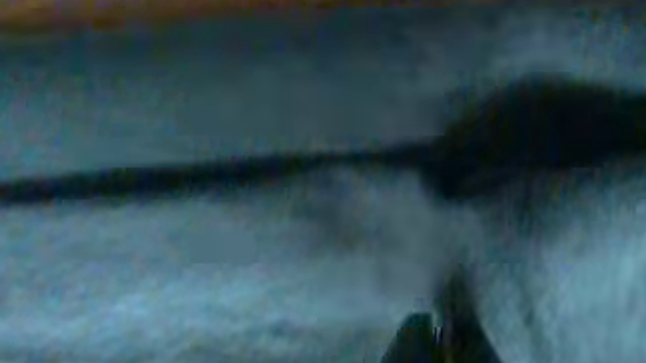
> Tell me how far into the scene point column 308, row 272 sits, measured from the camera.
around 11.5 centimeters
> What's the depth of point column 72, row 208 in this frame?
around 12.6 centimeters
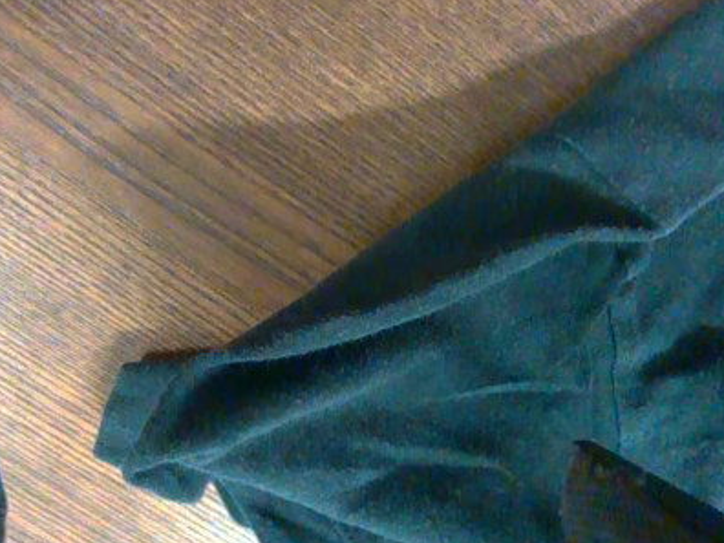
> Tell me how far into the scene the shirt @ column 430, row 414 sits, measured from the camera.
around 18.7 centimeters
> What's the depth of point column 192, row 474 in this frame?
around 17.4 centimeters
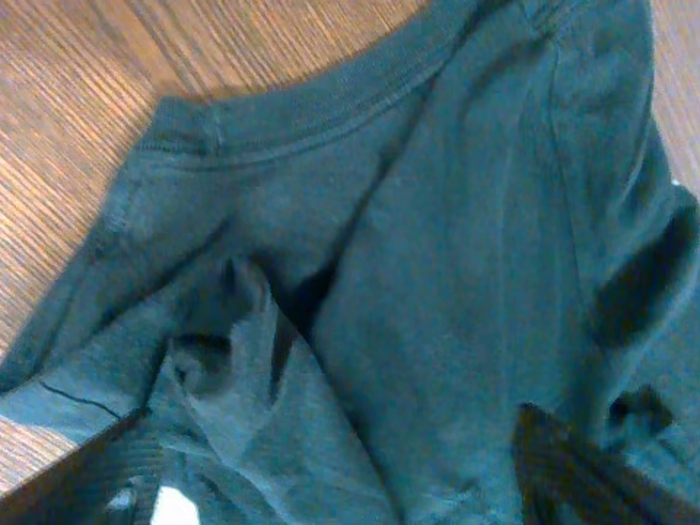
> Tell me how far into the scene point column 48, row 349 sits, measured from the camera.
around 16.2 centimeters
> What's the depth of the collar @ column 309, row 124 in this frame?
around 18.8 centimeters
